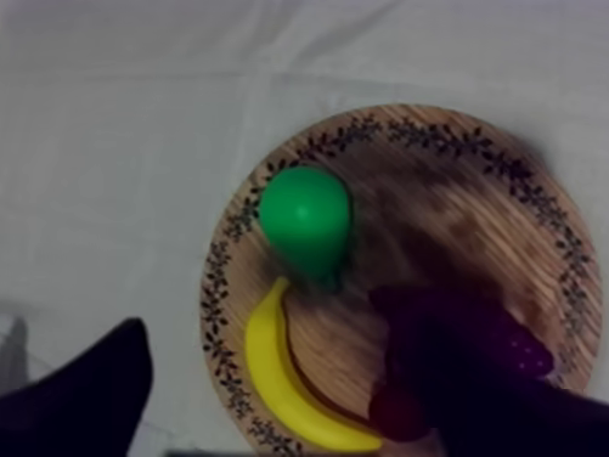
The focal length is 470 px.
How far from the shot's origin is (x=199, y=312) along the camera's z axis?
383 millimetres

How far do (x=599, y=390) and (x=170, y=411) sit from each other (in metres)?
0.357

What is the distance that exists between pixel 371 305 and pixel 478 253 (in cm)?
8.7

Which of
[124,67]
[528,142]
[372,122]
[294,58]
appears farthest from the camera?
[124,67]

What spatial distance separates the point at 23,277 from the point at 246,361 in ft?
1.011

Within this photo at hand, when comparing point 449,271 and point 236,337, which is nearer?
point 449,271

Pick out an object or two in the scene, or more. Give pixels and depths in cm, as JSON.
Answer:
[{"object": "banana", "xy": [291, 388], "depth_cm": 32.7}, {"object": "pear", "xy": [304, 219], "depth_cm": 30.3}, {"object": "round wooden board", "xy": [438, 225], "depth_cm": 33.0}]

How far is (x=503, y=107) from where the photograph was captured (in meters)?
0.319

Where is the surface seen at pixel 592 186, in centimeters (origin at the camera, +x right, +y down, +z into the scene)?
(20.6, -3.0, 29.2)

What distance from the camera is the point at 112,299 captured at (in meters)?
0.427

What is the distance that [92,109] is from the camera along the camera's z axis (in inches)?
18.07

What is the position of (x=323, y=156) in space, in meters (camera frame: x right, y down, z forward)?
(0.015, -0.055, 0.359)

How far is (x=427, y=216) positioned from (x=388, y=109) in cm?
8.4

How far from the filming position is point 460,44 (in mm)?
333

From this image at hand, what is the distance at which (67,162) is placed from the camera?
466mm

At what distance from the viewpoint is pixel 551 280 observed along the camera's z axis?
0.958 feet

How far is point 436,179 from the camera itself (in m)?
0.329

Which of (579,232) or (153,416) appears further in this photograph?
(153,416)
